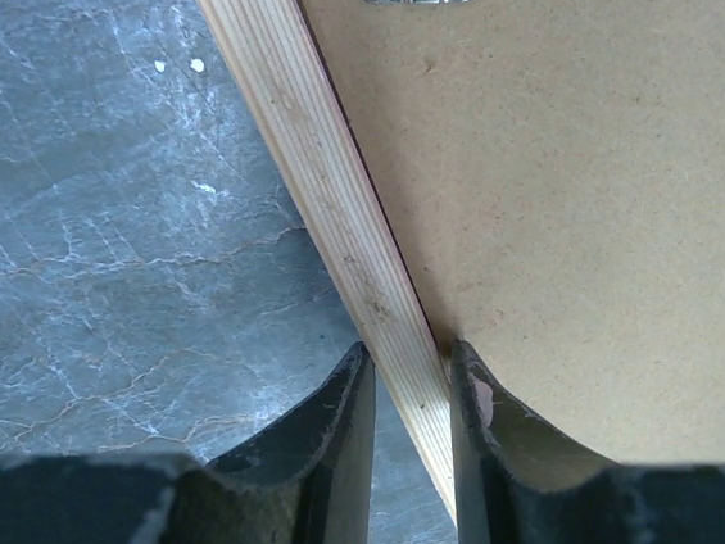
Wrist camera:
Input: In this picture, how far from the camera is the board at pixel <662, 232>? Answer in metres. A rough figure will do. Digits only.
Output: 0.15
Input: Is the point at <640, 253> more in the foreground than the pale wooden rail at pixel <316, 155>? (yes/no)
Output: No.
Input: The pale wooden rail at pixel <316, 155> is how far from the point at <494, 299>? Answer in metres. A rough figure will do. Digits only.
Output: 0.06
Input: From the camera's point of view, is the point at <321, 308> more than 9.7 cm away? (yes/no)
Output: Yes.
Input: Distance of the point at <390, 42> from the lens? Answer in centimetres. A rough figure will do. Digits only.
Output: 12
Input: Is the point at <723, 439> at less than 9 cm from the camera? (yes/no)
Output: No.
